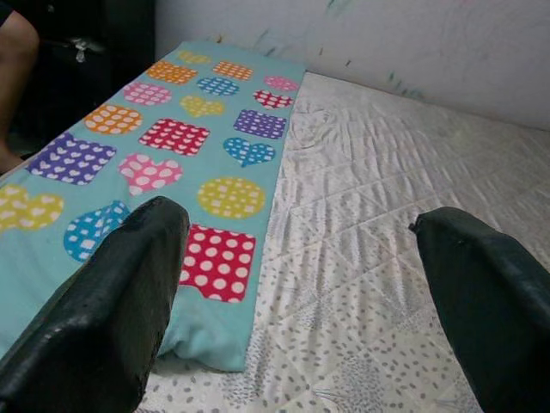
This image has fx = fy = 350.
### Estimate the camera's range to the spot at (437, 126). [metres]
around 1.262 m

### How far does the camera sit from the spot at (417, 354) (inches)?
around 20.0 in

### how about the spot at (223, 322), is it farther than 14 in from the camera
yes

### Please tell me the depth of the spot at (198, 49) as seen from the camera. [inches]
around 52.5 in

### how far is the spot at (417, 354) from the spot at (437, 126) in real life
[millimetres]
around 980 mm

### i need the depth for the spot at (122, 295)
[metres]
around 0.059 m

